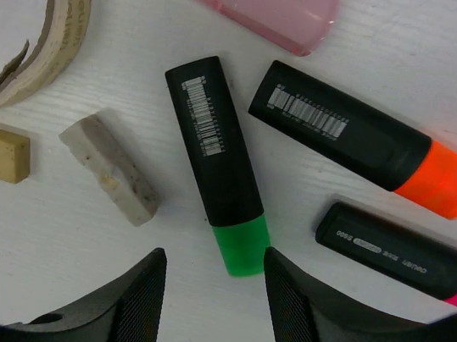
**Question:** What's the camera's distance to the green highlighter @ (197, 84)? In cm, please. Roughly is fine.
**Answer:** 13 cm

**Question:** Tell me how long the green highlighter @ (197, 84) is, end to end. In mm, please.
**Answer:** 103 mm

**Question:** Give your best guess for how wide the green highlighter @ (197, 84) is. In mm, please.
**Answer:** 26 mm

